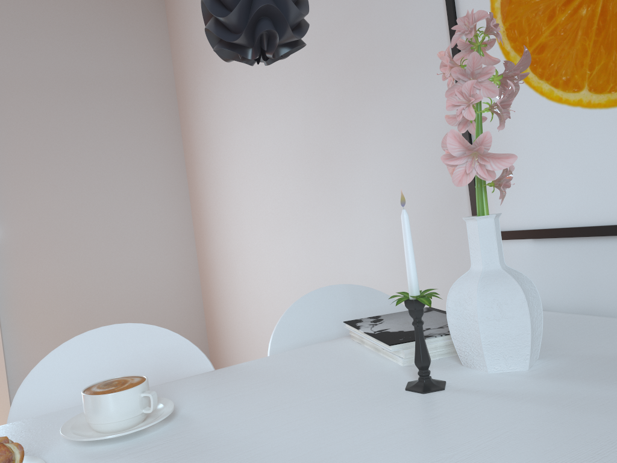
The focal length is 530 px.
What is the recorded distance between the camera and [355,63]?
1.73 m

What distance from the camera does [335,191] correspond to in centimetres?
192

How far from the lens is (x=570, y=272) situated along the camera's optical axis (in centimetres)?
116

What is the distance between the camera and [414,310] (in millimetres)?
783

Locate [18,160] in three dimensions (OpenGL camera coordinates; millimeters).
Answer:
(-1489, 356, -2907)

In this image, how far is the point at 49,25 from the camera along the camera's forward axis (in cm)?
302

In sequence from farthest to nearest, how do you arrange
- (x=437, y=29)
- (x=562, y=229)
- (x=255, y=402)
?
(x=437, y=29) → (x=562, y=229) → (x=255, y=402)

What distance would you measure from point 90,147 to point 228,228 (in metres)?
0.97

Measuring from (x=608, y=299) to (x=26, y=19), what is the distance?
10.2ft

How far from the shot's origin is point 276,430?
0.70m

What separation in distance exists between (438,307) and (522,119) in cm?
58

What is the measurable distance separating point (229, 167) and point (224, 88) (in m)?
0.40

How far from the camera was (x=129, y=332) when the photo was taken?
3.73ft

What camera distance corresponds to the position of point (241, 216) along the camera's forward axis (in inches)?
105

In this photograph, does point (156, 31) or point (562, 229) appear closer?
point (562, 229)

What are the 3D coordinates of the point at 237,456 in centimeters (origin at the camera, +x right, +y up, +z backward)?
(-7, -27, -64)

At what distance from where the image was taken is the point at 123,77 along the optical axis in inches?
126

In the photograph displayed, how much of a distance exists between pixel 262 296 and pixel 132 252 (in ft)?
3.34

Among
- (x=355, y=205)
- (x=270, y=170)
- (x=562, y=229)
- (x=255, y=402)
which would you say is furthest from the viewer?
(x=270, y=170)

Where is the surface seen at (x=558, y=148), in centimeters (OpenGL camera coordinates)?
(57, 16, -114)

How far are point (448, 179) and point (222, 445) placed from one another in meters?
1.00

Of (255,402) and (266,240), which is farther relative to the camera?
(266,240)
